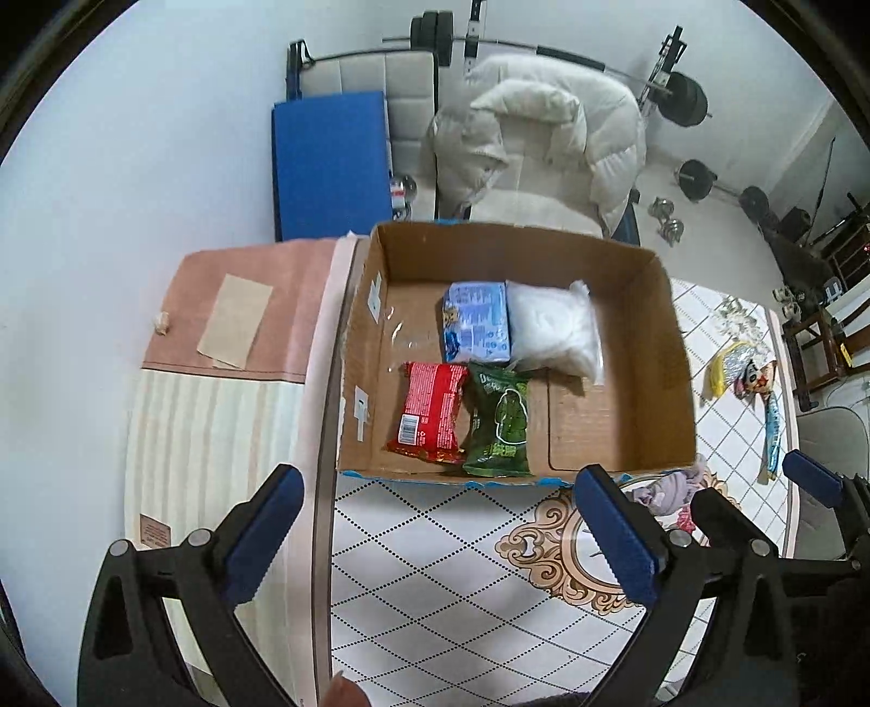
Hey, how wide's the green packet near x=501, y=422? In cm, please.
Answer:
6.3
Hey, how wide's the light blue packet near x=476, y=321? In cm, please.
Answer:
7.7
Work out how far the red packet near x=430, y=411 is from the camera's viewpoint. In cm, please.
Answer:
33.7
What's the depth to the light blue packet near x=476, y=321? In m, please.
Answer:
0.374
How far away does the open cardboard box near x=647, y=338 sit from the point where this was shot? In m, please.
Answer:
0.354
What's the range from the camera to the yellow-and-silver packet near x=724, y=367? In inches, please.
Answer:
14.4
